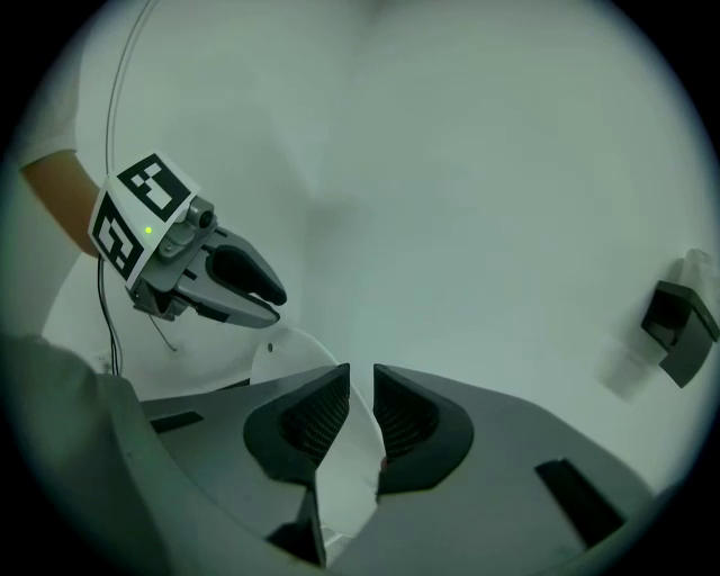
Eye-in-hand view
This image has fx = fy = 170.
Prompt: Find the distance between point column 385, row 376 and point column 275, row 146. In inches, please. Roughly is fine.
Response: 27

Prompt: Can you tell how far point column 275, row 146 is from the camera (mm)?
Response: 435

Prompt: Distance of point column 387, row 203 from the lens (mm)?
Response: 453

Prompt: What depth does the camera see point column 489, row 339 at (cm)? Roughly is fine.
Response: 32

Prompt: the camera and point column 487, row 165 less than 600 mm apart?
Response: yes

